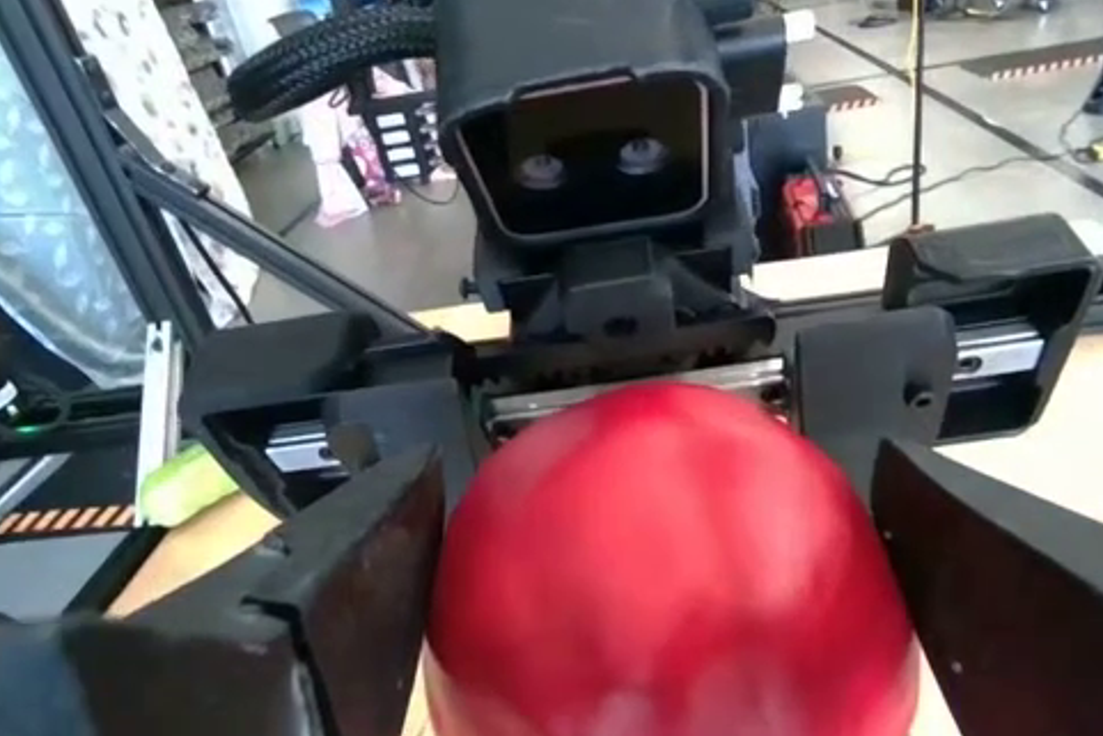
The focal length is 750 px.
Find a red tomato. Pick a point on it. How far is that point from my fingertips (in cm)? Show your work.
Where the fingertips would meet: at (665, 485), depth ≈ 10.9 cm
Red tomato: at (673, 622), depth ≈ 7.8 cm
Ahead = object depth - fingertip depth = 7.8 - 10.9 = -3.1 cm
Right of the fingertips ≈ -0.2 cm
Down from the fingertips ≈ 0.9 cm
Total distance = sqrt(ahead^2 + right^2 + down^2) = sqrt((-3.1)^2 + (-0.2)^2 + 0.9^2) = 3.2 cm
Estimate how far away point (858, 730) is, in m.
0.08
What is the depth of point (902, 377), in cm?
13.7
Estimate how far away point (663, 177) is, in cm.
14.0
